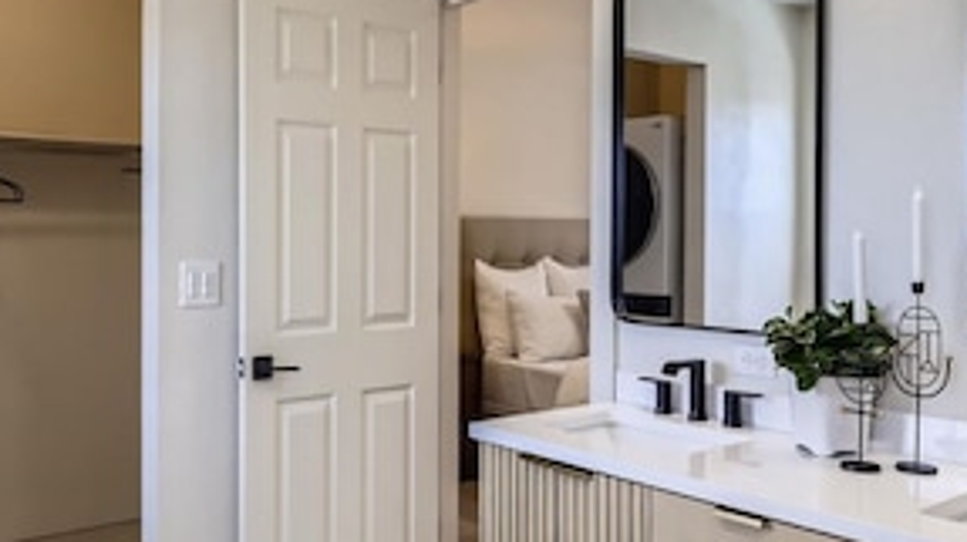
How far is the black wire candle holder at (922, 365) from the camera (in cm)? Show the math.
Opposite edges: (919, 278), (919, 477)
Real span ≈ 39.8 cm
Span in pixels = 477 − 278 = 199 px
Focal length ≈ 940 px
Depth = focal length × real span / span in pixels = 940 × 39.8 / 199 = 188.0 cm
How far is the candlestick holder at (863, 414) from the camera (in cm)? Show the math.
Opposite edges: (859, 376), (858, 473)
Real span ≈ 19.8 cm
Span in pixels = √((859 − 858)² + (473 − 376)²) = 97 px
Depth = focal length × real span / span in pixels = 940 × 19.8 / 97 = 191.9 cm
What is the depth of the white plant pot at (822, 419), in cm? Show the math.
Opposite edges: (825, 379), (826, 459)
Real span ≈ 16.3 cm
Span in pixels = √((826 − 825)² + (459 − 379)²) = 80 px
Depth = focal length × real span / span in pixels = 940 × 16.3 / 80 = 191.5 cm
